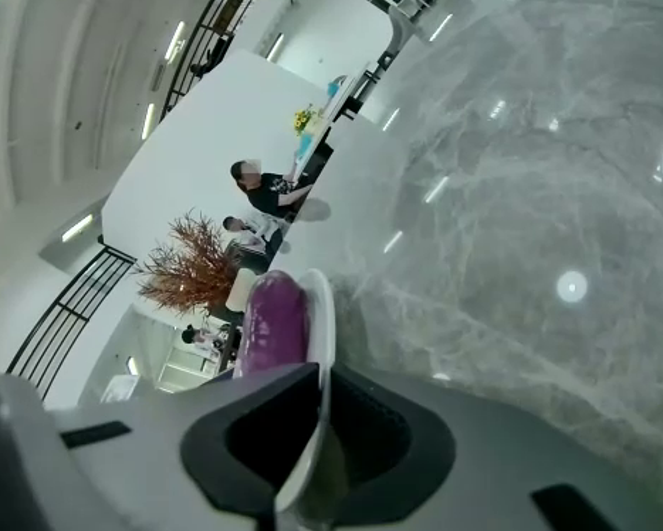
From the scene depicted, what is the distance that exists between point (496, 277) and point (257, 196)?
5.764 feet

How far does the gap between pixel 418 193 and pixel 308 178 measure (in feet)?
5.538

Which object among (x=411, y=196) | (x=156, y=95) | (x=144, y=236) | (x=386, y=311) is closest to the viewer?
(x=386, y=311)

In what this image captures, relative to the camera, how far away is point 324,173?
1.500ft

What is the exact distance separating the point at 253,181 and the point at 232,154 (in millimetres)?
1499

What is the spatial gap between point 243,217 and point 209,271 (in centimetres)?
304.9

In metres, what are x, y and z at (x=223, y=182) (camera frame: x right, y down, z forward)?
(-1.545, -1.197, 2.766)

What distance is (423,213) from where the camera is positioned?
13.1 centimetres

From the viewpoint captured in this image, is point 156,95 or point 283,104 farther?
point 156,95

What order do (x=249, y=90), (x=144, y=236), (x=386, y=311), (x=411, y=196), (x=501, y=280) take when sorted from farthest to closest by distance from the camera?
1. (x=144, y=236)
2. (x=249, y=90)
3. (x=411, y=196)
4. (x=386, y=311)
5. (x=501, y=280)

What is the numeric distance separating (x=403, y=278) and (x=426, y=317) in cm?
3.1

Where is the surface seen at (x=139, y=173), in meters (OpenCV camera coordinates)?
(-3.031, -1.458, 2.543)

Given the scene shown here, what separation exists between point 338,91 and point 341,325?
4.333 feet

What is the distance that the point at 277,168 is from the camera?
8.915 ft

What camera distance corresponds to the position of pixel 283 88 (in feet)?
7.022

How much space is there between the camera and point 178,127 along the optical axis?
2257 millimetres

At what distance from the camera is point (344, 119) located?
7.157 feet

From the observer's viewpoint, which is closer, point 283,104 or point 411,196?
point 411,196

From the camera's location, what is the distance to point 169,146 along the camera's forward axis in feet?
7.847

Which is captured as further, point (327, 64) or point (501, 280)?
point (327, 64)

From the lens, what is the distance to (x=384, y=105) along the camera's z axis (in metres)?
0.287

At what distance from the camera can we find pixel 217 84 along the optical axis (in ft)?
6.647

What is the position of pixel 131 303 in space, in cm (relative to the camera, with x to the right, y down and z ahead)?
(-352.4, 67.3, 291.2)
